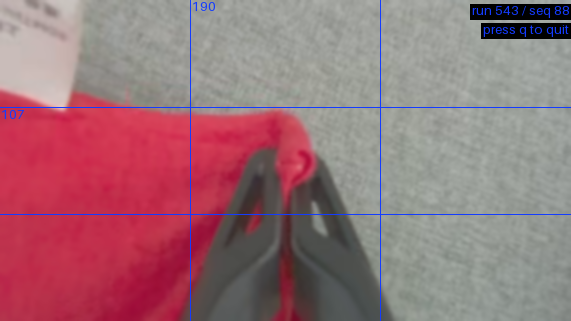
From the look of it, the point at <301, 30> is 0.140 m from the camera.
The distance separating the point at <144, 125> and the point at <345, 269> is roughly 0.061 m.
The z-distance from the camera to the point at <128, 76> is 0.125 m.
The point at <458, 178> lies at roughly 0.139 m from the camera.
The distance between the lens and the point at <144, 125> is 0.117 m.
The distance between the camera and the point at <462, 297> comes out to 0.131 m.
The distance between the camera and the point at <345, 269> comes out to 0.075 m.
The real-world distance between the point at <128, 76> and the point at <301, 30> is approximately 0.046 m.
